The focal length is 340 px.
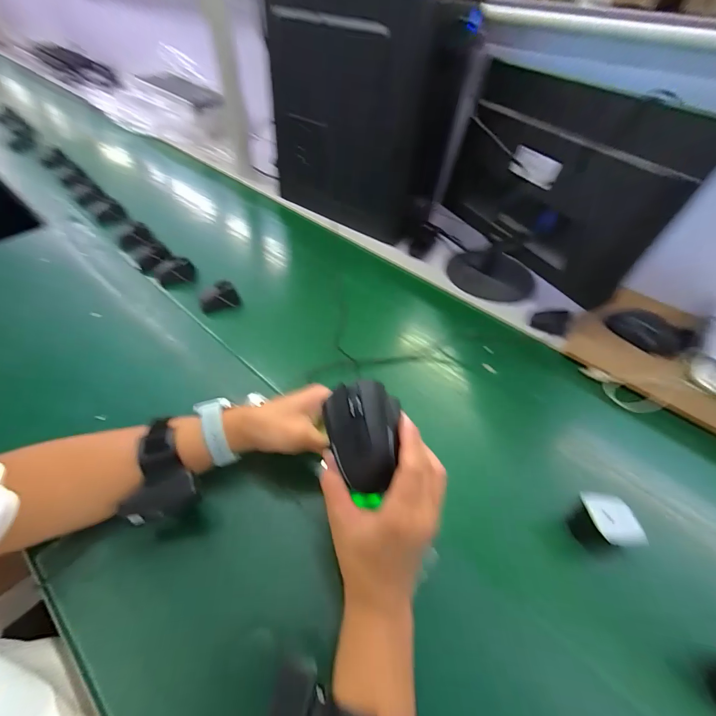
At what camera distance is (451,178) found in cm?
71.9

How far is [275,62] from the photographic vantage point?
778mm

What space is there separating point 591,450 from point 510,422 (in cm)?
11.0

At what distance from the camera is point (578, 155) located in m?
0.484

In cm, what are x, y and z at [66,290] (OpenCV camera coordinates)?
(-55.9, -13.0, 64.4)

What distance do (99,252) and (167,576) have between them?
65.7 cm

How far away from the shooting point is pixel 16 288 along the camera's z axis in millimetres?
617

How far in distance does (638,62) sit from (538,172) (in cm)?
21.6

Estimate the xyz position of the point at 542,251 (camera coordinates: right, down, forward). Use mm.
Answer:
(321, -185, 581)

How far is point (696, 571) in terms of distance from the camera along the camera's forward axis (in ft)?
1.253

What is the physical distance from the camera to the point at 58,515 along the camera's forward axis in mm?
320

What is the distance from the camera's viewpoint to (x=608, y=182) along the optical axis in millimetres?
459

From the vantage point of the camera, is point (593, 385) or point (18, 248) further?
point (18, 248)

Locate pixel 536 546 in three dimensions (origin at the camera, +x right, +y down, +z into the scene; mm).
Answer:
(244, 258, 458)

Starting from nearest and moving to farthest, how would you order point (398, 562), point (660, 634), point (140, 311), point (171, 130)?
point (398, 562)
point (660, 634)
point (140, 311)
point (171, 130)

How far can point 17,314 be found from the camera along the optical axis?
1.936 feet

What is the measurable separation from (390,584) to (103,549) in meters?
0.298

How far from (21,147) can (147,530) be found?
1.270 metres

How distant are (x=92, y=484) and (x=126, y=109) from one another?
1.498m

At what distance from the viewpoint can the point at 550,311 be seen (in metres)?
0.606

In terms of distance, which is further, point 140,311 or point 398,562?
point 140,311

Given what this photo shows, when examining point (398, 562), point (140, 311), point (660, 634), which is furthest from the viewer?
point (140, 311)

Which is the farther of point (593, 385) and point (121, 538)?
point (593, 385)
